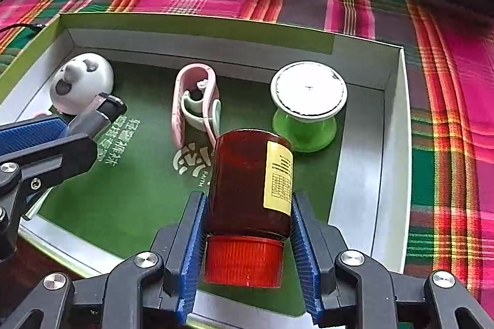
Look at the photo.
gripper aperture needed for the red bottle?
about 0.030 metres
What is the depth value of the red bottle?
about 0.103 metres
